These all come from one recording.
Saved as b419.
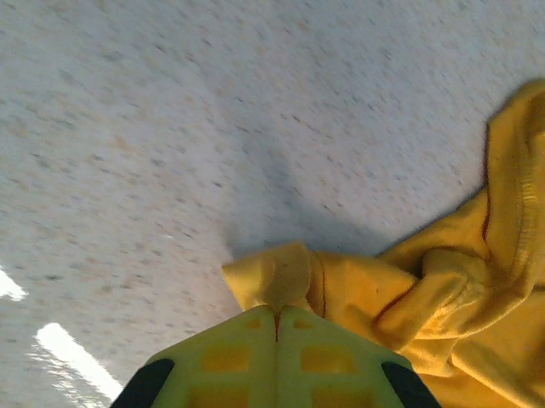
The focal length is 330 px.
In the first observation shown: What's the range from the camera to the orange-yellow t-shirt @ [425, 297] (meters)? Roughly 0.203 m
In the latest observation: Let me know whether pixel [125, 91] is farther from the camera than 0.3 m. No
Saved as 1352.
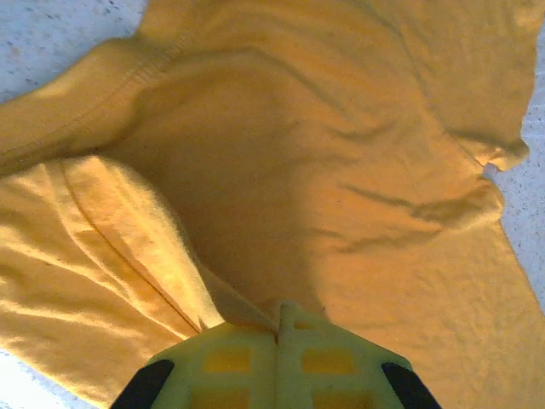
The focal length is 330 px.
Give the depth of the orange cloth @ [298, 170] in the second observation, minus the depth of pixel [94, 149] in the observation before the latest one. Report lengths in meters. 0.057 m
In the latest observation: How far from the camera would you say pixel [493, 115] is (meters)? Roughly 0.301 m
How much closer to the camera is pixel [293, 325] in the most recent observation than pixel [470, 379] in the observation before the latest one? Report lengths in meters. 0.163 m
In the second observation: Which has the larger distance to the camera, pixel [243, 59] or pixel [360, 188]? Pixel [360, 188]
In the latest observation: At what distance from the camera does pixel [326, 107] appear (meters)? Roughly 0.230 m
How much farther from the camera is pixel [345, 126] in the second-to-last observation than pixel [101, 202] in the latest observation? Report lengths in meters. 0.048 m
